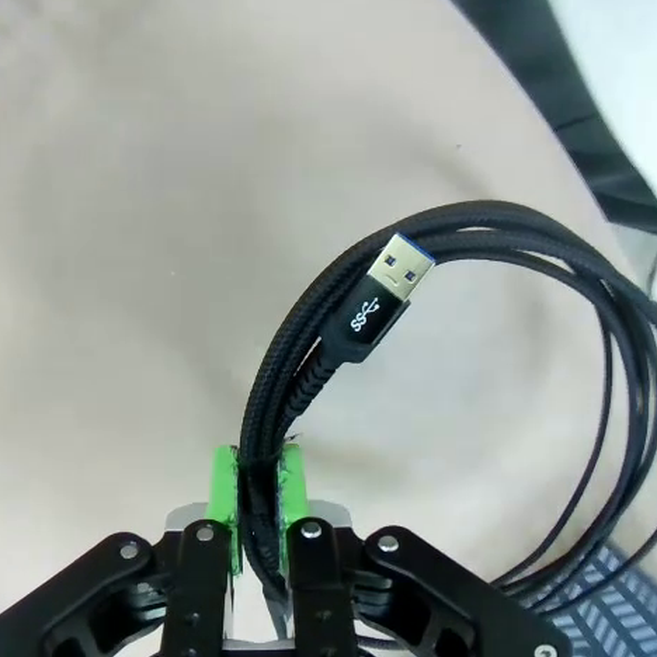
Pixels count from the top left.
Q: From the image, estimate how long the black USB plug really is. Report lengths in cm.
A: Roughly 3.4 centimetres
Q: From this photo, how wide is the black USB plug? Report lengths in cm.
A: Roughly 1.3 centimetres
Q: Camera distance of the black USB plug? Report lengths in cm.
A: Roughly 11.4 centimetres
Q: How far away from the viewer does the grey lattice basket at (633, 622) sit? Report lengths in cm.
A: Roughly 18.8 centimetres
